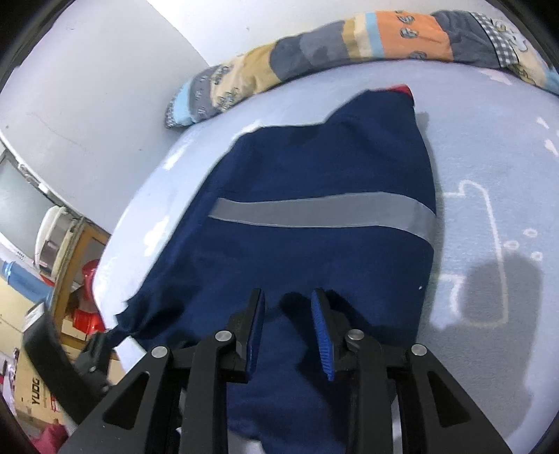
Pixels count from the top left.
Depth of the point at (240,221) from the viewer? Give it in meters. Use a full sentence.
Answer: The point at (240,221) appears at a camera distance of 0.19 m.
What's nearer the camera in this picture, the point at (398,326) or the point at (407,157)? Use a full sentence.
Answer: Depth-wise, of the point at (398,326) and the point at (407,157), the nearer is the point at (398,326).
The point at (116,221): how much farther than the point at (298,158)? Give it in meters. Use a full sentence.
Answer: From the viewpoint, the point at (116,221) is farther than the point at (298,158) by approximately 0.50 m.
